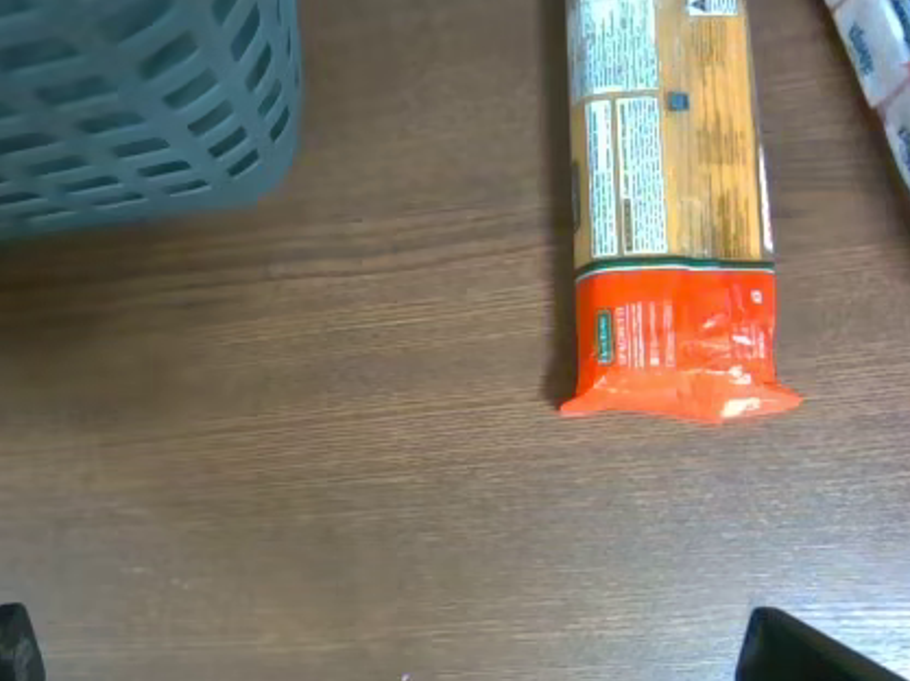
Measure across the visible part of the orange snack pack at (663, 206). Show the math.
True size ≈ 8.5 cm
Edges: (577, 206), (766, 208)
Size in the image = √((766 - 577)² + (208 - 206)²) = 189 px
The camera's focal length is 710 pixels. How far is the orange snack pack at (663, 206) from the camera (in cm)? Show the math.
Depth = focal length · true size / size in the image = 710 · 8.5 / 189 = 31.9 cm
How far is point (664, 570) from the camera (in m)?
0.320
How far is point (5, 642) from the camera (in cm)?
8.7
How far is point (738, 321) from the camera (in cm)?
30.2
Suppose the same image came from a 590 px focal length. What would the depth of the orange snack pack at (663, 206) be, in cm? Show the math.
Depth = focal length · true size / size in the image = 590 · 8.5 / 189 = 26.5 cm
